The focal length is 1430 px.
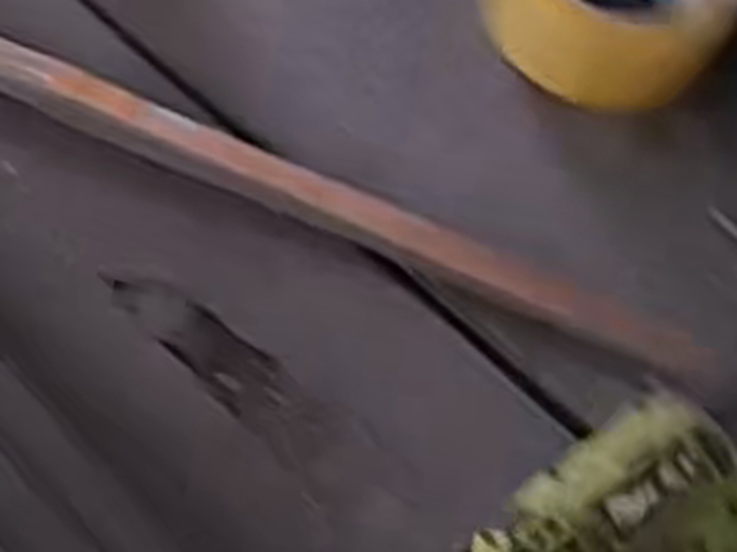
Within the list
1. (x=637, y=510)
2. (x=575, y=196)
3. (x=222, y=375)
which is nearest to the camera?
(x=637, y=510)

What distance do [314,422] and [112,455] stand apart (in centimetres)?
9.4

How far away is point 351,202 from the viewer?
2.385ft

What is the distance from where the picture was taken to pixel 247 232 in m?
0.711

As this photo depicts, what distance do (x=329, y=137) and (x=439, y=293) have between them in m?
0.105

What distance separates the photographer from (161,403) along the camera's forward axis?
2.174 ft

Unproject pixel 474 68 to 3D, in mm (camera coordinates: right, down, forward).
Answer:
(55, -110, 769)

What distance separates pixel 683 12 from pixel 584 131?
0.258ft

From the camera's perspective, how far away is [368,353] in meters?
0.668

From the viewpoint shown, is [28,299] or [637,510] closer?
[637,510]

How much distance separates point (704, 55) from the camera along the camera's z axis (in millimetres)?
767

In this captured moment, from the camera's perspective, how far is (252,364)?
67.1 cm

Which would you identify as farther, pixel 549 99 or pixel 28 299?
pixel 549 99

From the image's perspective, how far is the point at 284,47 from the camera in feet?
2.530

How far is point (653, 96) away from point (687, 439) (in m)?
0.258

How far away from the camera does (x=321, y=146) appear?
2.440 ft

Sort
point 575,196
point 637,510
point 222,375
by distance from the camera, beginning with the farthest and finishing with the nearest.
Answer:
point 575,196, point 222,375, point 637,510

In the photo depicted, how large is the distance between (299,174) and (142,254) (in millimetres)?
93

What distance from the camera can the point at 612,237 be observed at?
0.738 meters

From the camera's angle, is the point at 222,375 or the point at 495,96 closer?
the point at 222,375

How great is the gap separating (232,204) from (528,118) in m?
0.163

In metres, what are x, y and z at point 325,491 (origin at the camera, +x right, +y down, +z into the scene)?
(-0.020, 0.096, 0.649)

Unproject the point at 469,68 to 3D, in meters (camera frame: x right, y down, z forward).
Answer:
(0.052, -0.110, 0.769)
